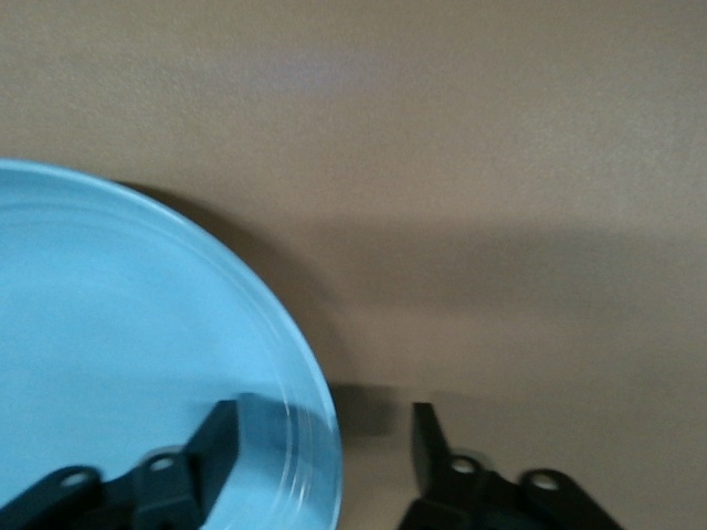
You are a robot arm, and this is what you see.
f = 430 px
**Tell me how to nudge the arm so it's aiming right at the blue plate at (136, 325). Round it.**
Left: 7 cm; up: 4 cm

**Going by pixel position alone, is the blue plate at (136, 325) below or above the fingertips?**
Above

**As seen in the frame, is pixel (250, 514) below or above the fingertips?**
Below

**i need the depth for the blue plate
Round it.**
About 15 cm

